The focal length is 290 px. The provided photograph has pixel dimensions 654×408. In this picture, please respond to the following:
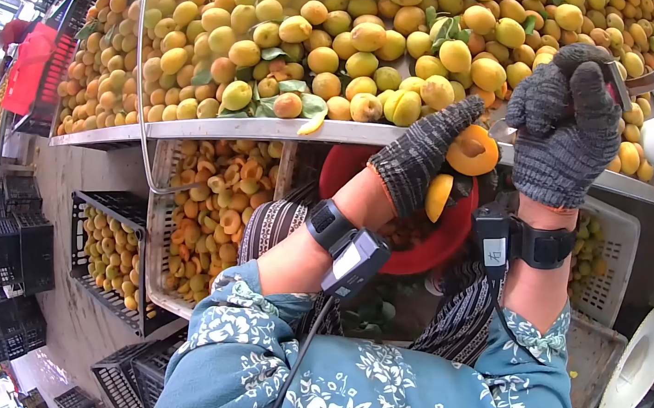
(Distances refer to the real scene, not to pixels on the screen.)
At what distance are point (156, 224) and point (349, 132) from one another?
559mm

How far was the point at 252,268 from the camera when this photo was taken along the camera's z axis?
0.934 feet

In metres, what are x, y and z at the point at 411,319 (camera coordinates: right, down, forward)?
(0.250, 0.347, 0.772)

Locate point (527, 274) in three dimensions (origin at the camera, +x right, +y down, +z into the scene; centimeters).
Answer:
(18.0, 6.3, 20.4)

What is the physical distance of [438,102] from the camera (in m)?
0.293

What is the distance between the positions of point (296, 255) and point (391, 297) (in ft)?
1.849

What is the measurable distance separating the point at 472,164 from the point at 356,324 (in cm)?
65.2

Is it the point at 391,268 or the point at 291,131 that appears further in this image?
the point at 391,268

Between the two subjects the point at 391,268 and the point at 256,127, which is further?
the point at 391,268

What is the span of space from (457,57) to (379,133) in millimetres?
141

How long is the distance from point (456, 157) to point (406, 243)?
1.235 ft

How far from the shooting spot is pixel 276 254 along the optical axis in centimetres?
28.6

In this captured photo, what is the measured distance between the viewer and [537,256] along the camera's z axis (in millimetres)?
188

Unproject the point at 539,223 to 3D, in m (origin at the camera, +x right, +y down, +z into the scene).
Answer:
(0.172, 0.014, 0.183)

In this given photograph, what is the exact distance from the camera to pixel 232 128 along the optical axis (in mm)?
357

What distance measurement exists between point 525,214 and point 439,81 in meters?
0.180

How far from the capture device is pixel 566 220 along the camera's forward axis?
0.163 m

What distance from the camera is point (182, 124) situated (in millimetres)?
375

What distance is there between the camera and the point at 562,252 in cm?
17.2

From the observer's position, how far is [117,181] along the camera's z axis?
935 mm
